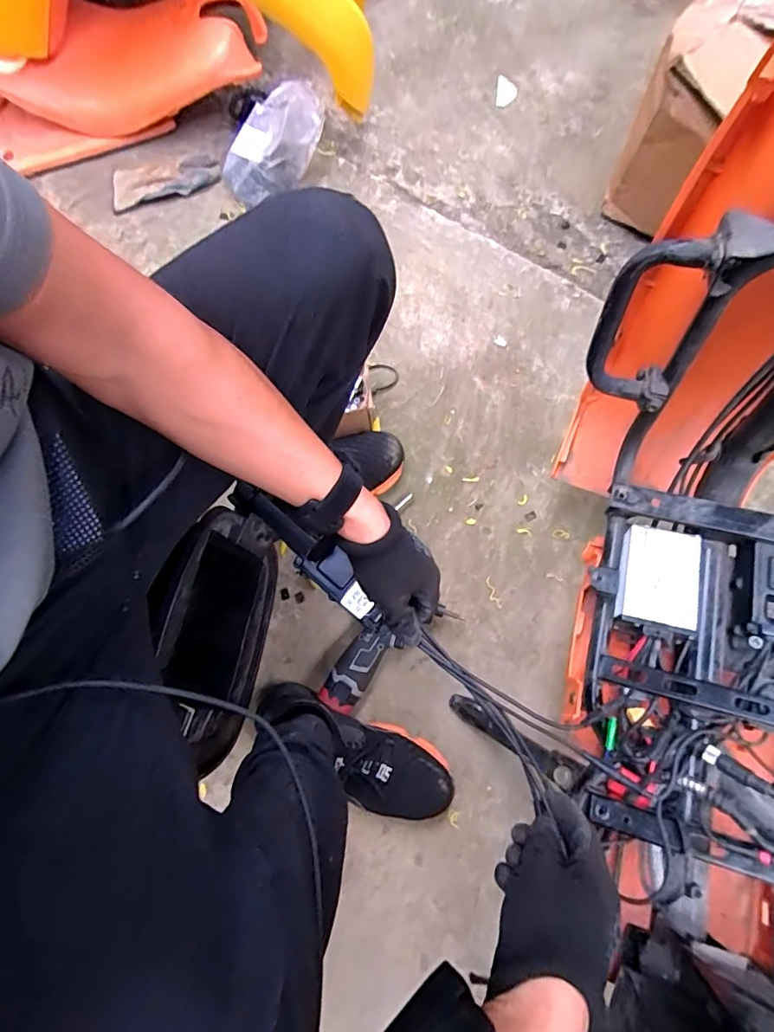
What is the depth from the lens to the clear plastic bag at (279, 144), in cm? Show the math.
Opposite edges: (309, 82), (244, 206)
Real size across the line of sight: about 25.7 cm
Size in the image = sqrt((309 - 244)^2 + (206 - 82)^2) = 140 px
Focal length: about 490 px
Depth = focal length * real size / size in the image = 490 * 25.7 / 140 = 90.0 cm
